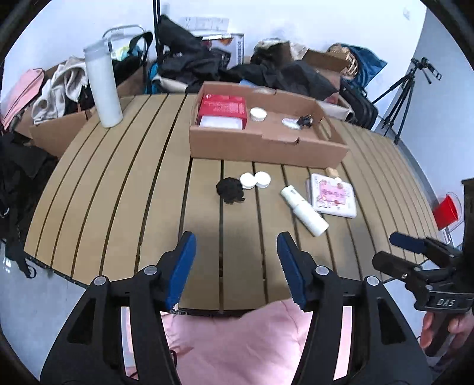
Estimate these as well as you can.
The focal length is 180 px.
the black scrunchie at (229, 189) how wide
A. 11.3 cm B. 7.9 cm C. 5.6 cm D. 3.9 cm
D.
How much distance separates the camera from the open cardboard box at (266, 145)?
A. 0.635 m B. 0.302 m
B.
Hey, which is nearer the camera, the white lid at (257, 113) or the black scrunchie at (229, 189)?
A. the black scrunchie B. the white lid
A.
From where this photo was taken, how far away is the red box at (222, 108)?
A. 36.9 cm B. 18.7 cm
A.
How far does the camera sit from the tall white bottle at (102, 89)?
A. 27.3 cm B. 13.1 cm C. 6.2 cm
A.
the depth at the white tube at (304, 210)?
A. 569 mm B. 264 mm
B.
